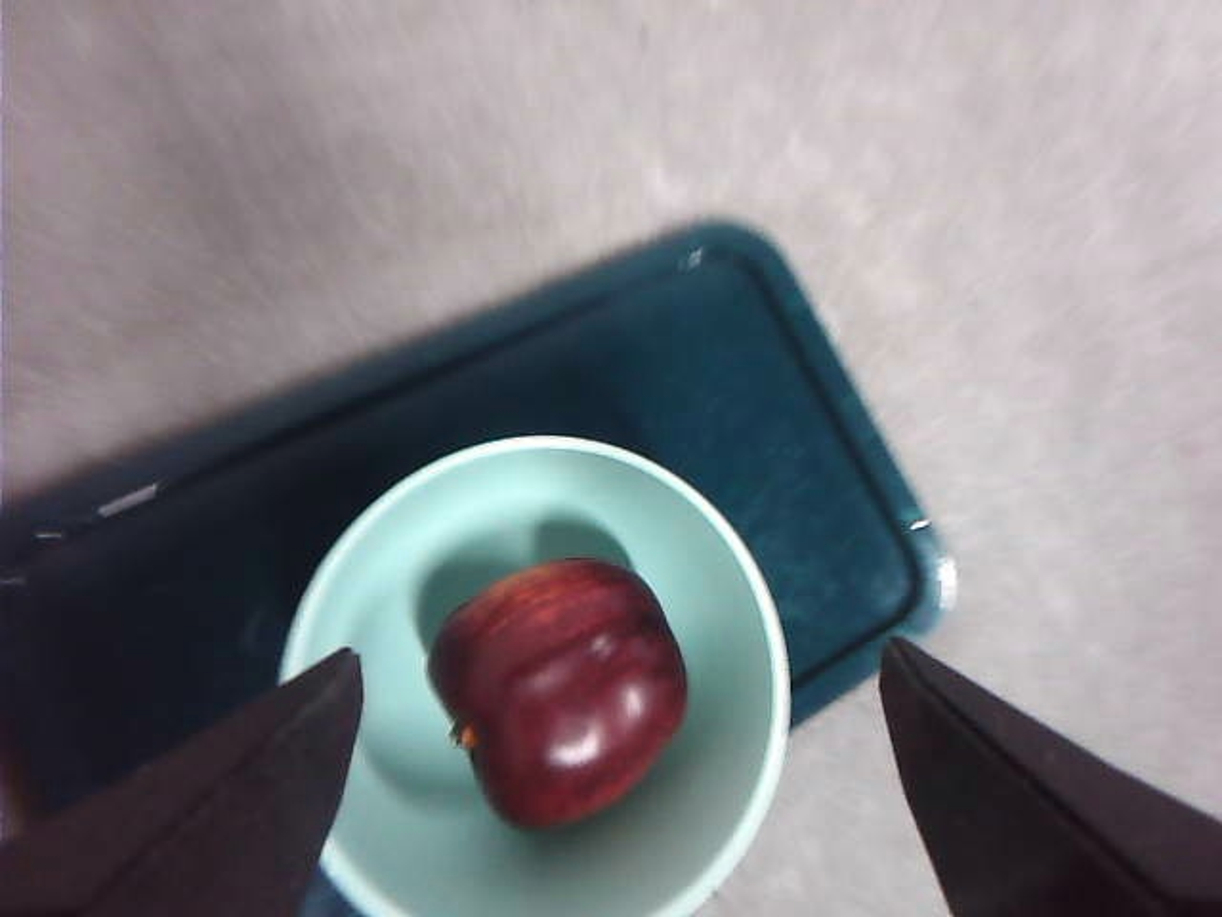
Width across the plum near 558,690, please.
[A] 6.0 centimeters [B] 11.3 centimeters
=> A
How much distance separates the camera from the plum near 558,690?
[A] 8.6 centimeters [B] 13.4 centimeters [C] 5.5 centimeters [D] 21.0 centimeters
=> D
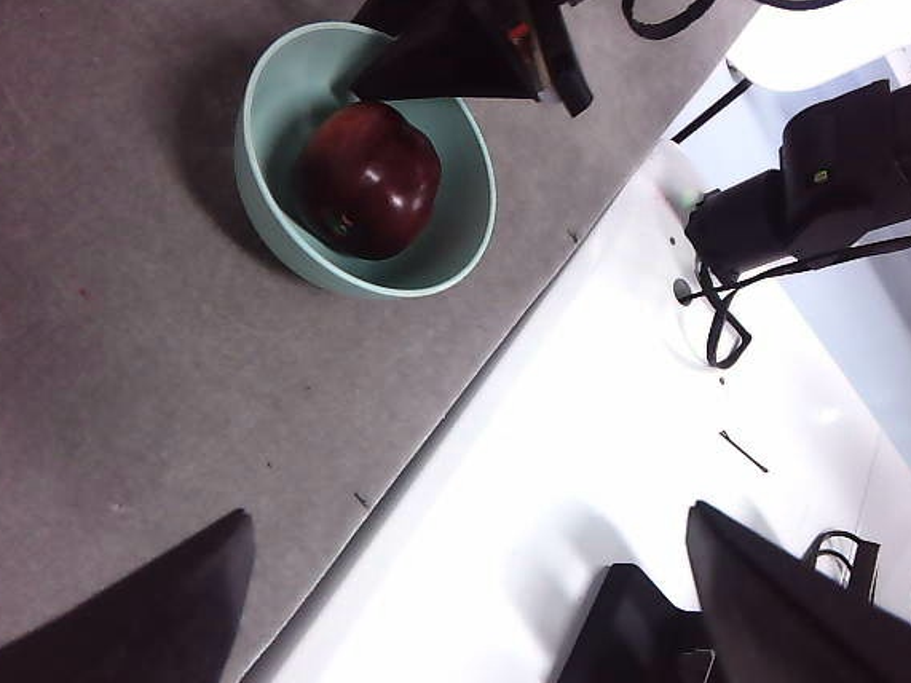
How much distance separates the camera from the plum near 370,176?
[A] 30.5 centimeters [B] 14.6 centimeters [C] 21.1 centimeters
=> A
